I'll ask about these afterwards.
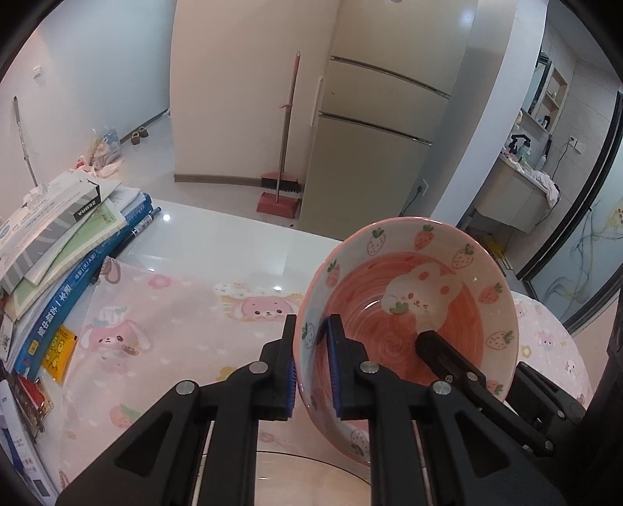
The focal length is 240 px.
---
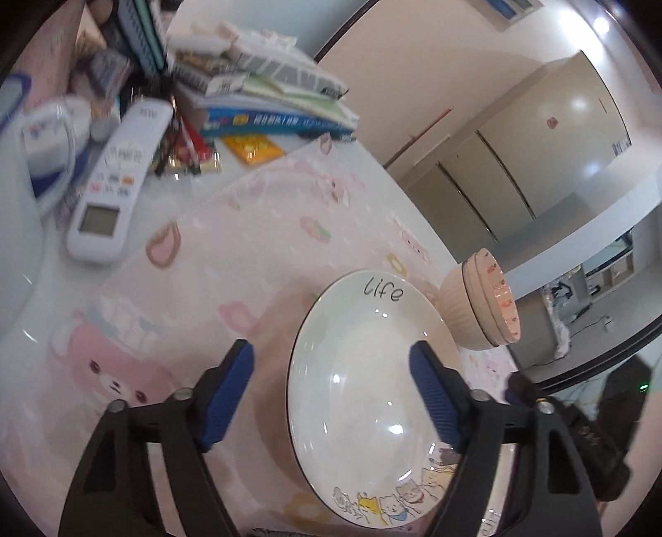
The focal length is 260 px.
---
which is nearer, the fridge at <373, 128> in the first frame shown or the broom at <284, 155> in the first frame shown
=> The fridge.
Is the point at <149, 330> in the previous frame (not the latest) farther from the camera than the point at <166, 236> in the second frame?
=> Yep.
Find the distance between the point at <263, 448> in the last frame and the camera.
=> About 112 millimeters.
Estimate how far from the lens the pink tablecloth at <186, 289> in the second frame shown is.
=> About 127 millimeters.
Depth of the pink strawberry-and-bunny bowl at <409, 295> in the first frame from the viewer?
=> About 145 millimeters.
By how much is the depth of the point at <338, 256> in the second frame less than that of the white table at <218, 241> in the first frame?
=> 57 millimeters.
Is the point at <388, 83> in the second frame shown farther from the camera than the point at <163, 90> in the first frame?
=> Nope.
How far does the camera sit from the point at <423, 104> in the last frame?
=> About 1177 millimeters.
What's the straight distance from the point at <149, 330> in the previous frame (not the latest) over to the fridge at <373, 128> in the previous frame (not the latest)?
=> About 992 millimeters.
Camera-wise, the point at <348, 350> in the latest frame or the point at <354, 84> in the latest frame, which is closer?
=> The point at <348, 350> in the latest frame.
